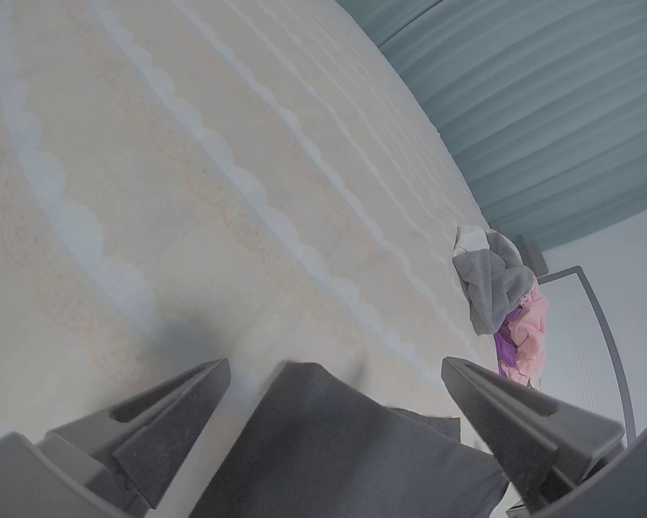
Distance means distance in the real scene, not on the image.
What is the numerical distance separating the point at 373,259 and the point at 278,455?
14.1 cm

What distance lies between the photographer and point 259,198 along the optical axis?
0.403 feet

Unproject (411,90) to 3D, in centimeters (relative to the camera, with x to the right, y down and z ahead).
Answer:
(49.2, -96.4, 108.1)

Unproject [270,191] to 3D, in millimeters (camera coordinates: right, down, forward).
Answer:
(-31, -39, 130)

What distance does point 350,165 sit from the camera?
0.663ft

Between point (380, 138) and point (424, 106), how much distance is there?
119.9 centimetres

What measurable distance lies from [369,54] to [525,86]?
101.1 centimetres

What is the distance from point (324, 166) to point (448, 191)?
0.456 m

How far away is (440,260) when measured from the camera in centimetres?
28.5

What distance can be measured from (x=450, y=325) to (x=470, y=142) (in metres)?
1.351

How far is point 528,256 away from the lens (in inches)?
47.02

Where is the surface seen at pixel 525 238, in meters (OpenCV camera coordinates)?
(1.401, -0.134, 1.266)

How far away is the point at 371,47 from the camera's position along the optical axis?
650mm

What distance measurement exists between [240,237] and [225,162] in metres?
0.043

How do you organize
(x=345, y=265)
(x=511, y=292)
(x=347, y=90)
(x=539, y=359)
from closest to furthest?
1. (x=345, y=265)
2. (x=347, y=90)
3. (x=511, y=292)
4. (x=539, y=359)

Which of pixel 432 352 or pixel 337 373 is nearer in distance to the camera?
pixel 337 373

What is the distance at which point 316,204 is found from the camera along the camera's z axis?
0.152 m

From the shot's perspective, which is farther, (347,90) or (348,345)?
(347,90)

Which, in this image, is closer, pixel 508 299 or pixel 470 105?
pixel 508 299

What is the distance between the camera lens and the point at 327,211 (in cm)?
15.8

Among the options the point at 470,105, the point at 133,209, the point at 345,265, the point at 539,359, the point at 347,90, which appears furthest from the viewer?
the point at 470,105

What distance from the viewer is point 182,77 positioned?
106 millimetres

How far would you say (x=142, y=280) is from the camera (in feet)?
0.243
